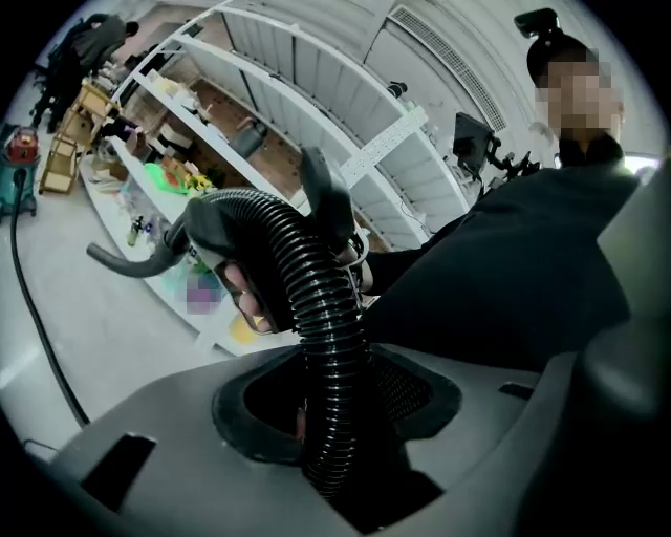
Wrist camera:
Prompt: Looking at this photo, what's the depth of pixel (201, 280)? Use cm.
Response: Approx. 94 cm

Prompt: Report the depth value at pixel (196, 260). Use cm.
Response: Approx. 89 cm

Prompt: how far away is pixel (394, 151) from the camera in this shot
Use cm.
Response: Approx. 98 cm

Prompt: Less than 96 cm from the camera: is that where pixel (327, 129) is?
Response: Yes

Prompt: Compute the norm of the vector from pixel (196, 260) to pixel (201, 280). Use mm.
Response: Approx. 148 mm

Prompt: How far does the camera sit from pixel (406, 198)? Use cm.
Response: Approx. 136 cm

